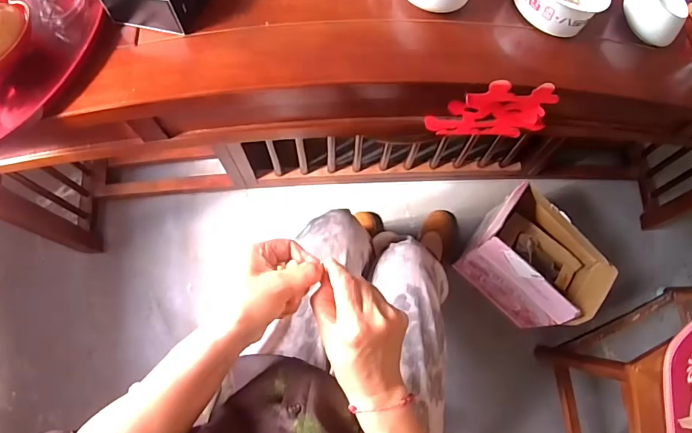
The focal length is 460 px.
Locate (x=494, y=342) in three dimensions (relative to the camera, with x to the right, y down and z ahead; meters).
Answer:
(0.377, 0.299, 1.066)

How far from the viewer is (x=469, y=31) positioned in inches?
18.14

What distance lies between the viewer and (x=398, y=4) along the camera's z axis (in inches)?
19.01

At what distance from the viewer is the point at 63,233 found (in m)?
0.90

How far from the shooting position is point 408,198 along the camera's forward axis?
1.15m

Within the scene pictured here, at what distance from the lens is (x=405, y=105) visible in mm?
764

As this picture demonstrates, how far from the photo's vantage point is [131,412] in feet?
1.12

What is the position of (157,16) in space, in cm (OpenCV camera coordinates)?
(-18.9, -21.7, 42.1)

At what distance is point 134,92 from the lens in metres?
0.42

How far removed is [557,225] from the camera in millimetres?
956

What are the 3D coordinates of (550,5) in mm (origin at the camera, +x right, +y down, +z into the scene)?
(228, -224, 420)

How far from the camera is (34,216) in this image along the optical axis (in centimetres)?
77.1
